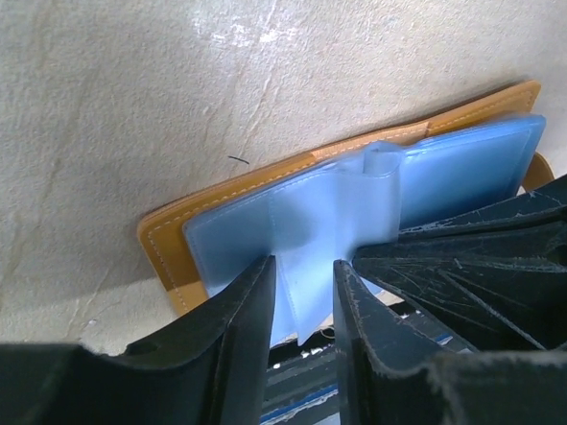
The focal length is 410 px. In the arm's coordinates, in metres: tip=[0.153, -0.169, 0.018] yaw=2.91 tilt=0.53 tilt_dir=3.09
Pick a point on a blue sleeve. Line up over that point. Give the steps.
Blue sleeve: pixel (315, 219)
Where the gripper would land: (293, 251)
Error right in the picture ≈ 0.010 m
Error up in the picture ≈ 0.012 m
Picture right, in the arm's axes = (cos(yaw), sin(yaw)) = (cos(2.91), sin(2.91)) = (-0.973, 0.230)
Picture up, in the arm's axes = (-sin(yaw), cos(yaw)) = (-0.230, -0.973)
Move = error right × picture right + error up × picture up = 0.010 × (-0.973, 0.230) + 0.012 × (-0.230, -0.973) = (-0.012, -0.009) m
New position = tip + move = (0.153, -0.169) + (-0.012, -0.009) = (0.141, -0.178) m
Length of the move = √((-0.012)² + (-0.009)²) = 0.015 m
Lined up before moving (within 0.02 m)? 0.015 < 0.02, so yes
